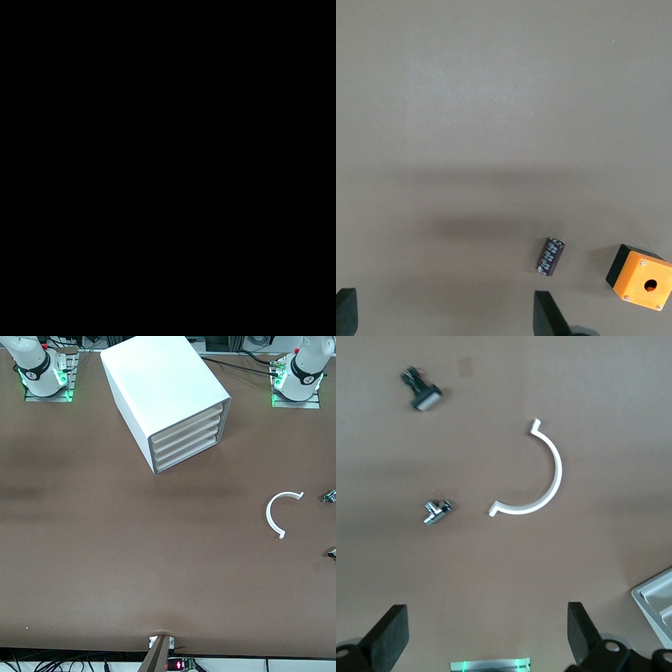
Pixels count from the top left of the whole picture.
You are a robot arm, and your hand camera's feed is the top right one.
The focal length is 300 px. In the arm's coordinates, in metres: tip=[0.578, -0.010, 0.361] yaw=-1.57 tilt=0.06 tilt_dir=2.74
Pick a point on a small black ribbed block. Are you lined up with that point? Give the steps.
Small black ribbed block: pixel (550, 256)
Going straight down, the gripper lands at: (464, 186)
Error right in the image ~ 0.146 m
Error up in the image ~ -0.117 m
Image right, in the arm's axes = (cos(yaw), sin(yaw)) = (cos(-1.57), sin(-1.57)) = (0.001, -1.000)
Image up, in the arm's axes = (-sin(yaw), cos(yaw)) = (1.000, 0.001)
Move = error right * image right + error up * image up = 0.146 * (0.001, -1.000) + (-0.117) * (1.000, 0.001) = (-0.117, -0.146) m
Target = tip + move = (0.578, -0.010) + (-0.117, -0.146) = (0.461, -0.156) m
Length of the move = sqrt((-0.117)**2 + (-0.146)**2) = 0.187 m
Lined up (within 0.02 m)? 0.187 >= 0.02, so no
